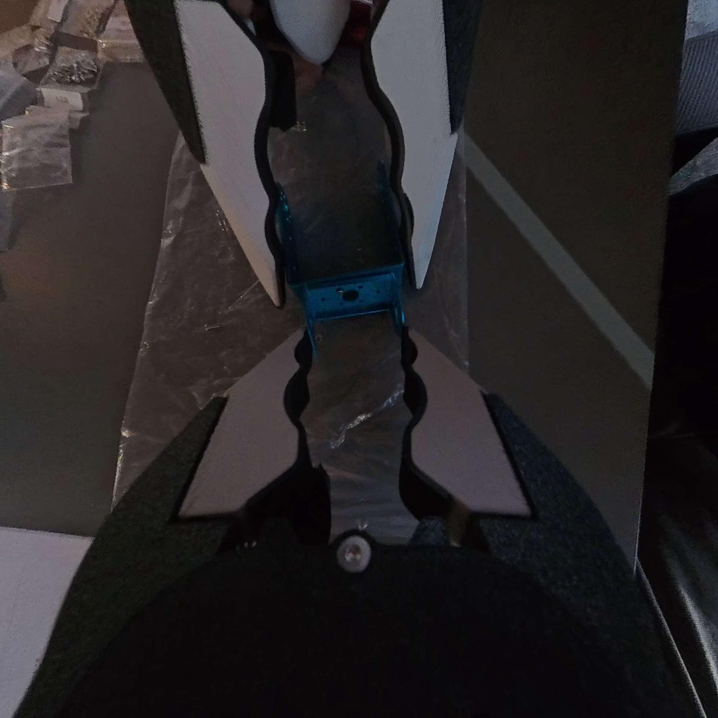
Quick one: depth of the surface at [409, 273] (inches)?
5.9 inches
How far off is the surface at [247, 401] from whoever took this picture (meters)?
0.090 meters
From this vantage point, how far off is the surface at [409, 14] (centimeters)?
9.3 centimeters
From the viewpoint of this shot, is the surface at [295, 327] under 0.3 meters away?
Yes
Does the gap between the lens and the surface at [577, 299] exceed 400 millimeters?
No
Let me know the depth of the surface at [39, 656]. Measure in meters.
0.140 meters
